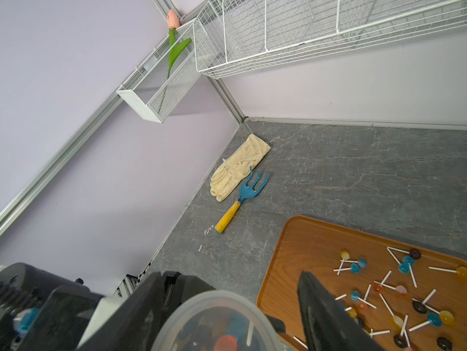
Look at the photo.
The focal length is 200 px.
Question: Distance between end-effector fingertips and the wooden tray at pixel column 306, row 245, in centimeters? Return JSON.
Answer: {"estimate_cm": 38.4}

